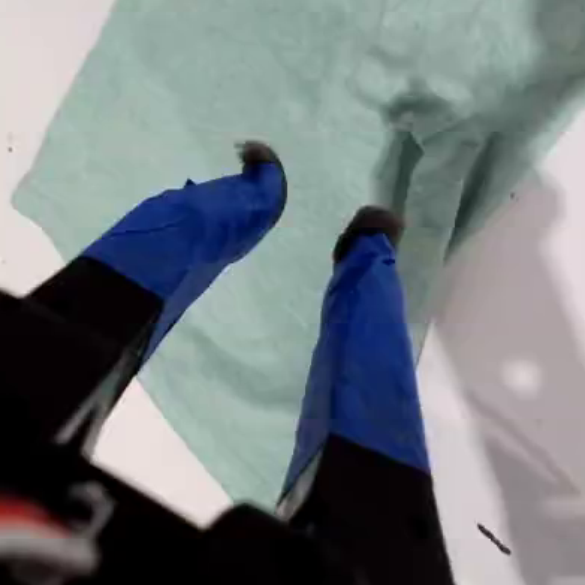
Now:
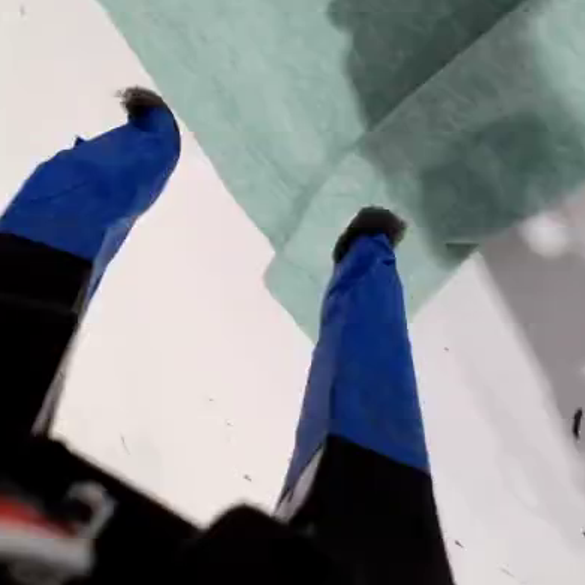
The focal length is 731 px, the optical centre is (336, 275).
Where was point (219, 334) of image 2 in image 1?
[153, 474]
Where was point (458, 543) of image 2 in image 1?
out of view
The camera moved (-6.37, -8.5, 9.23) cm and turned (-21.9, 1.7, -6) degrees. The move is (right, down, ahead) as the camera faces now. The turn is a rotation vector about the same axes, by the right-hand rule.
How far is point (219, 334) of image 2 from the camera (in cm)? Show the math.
Same point in image 1: (153, 474)
Lens distortion: small
Without the rotation = (153, 474) rotated by (21.9, -1.7, 6) degrees = (129, 169)
Shift in y = 169 - 334 = -165 px
Pixels from centre = 169 - 275 = -106 px
Depth = (focal length * move down - pixels from centre * move ahead) / shift = (731 * (-8.5) - (-106) * 9.23) / (-165) = (-6213.5 - (-978.38)) / (-165) = -5235.12 / (-165) = 31.7 cm
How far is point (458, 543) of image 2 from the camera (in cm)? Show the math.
Same point in image 1: out of view, so can't triangulate
Estimated depth ≈ 29.2 cm
